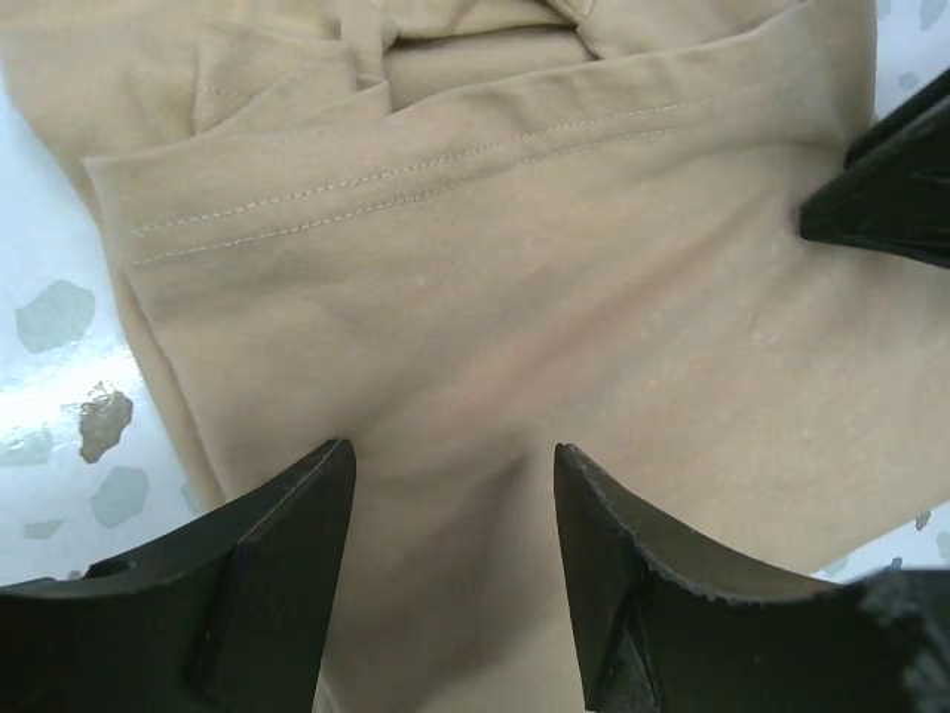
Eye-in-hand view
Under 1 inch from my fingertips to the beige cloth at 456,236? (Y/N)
N
